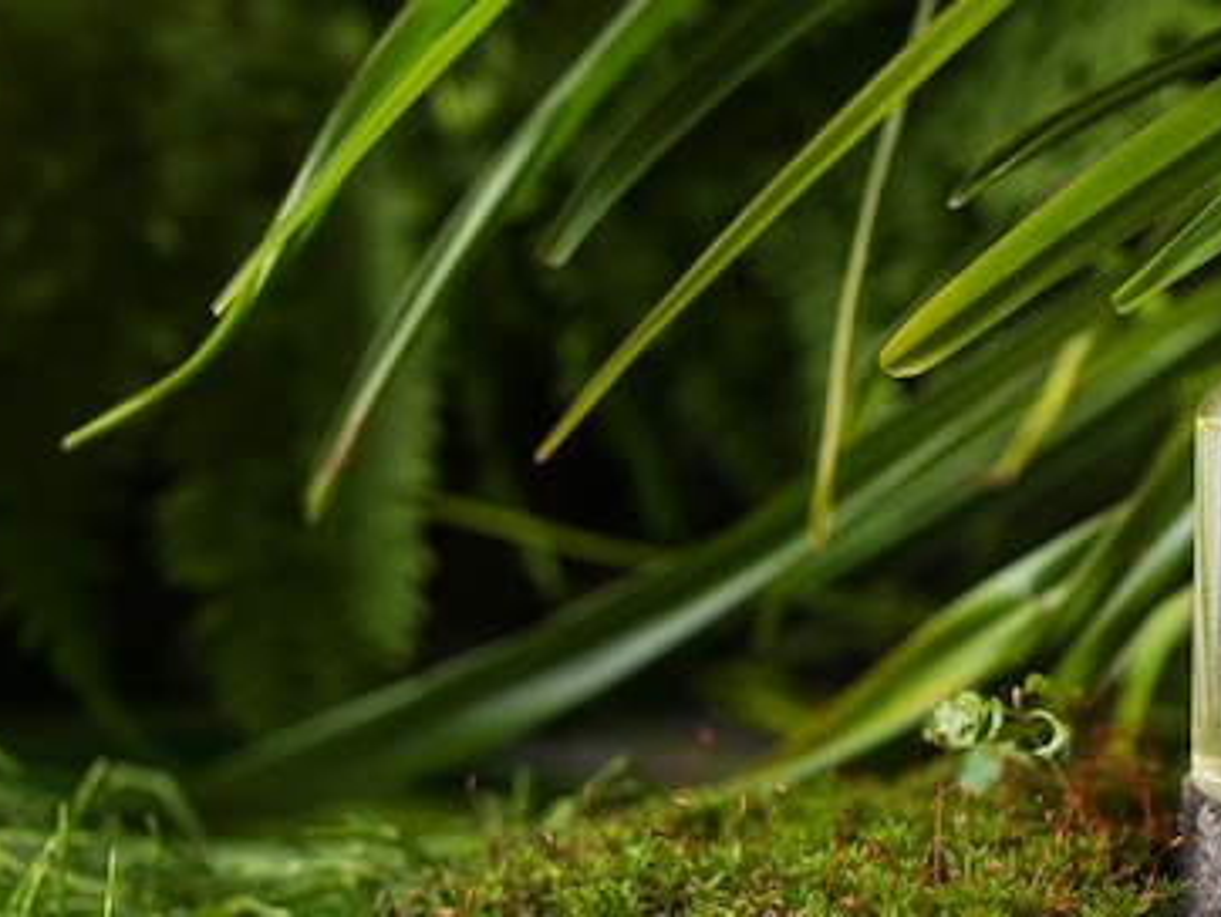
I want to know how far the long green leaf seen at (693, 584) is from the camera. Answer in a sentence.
The long green leaf seen at (693, 584) lies at roughly 71.2 centimetres from the camera.
